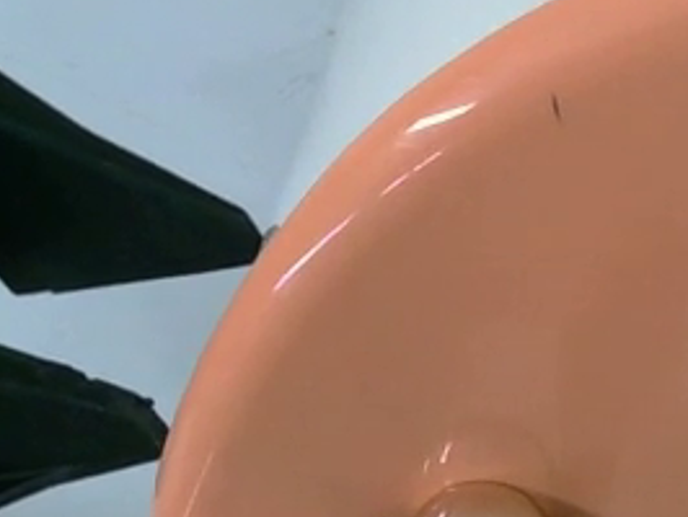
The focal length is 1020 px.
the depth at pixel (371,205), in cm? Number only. 12.1
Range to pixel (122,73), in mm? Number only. 475
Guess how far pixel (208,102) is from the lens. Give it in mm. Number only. 478
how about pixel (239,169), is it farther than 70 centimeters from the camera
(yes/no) no
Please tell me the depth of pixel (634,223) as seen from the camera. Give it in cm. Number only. 11.4
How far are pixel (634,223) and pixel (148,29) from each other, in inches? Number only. 15.0
